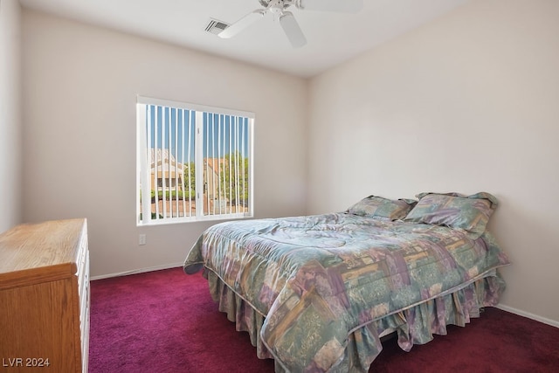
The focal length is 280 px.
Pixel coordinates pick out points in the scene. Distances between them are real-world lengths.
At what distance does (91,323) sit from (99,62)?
2.54 m

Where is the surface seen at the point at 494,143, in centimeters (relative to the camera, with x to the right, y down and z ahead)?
(184, -37, 236)

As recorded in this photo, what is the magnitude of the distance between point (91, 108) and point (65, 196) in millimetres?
949

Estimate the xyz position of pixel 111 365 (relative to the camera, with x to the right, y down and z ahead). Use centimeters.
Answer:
(-98, 104, 160)

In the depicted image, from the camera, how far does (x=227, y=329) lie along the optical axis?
6.48ft

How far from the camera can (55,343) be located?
860mm

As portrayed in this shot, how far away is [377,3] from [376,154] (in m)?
1.58

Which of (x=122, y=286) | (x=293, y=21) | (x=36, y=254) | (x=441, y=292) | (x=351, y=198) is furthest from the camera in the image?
(x=351, y=198)

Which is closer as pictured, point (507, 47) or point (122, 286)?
point (507, 47)

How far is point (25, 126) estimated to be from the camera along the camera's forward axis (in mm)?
2615

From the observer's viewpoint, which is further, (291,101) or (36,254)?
(291,101)

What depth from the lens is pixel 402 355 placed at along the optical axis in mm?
1679

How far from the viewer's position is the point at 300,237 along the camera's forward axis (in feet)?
6.42

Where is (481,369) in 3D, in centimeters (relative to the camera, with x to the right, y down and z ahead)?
(115, 104, 157)

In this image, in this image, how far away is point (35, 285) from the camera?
2.77 ft

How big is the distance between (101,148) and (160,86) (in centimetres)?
96

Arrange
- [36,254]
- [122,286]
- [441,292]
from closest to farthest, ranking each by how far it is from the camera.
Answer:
[36,254] → [441,292] → [122,286]

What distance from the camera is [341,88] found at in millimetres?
3838

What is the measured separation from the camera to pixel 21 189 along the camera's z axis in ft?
8.48

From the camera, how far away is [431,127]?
2.82 metres

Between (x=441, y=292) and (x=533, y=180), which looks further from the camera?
(x=533, y=180)

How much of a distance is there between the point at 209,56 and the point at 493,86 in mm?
3100

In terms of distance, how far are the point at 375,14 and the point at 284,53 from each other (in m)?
1.22
